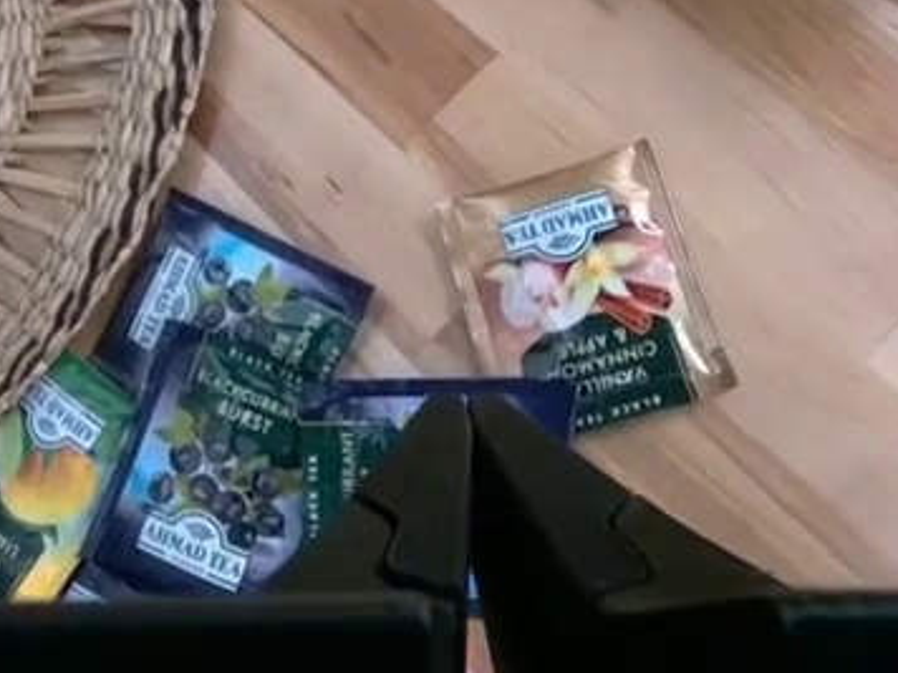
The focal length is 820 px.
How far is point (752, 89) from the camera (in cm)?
24.0
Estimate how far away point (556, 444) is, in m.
0.086
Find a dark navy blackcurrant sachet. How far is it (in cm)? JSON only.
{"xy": [228, 281], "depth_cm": 25.1}
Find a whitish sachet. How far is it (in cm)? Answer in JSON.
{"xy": [571, 260], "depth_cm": 23.6}
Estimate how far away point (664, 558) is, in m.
0.063
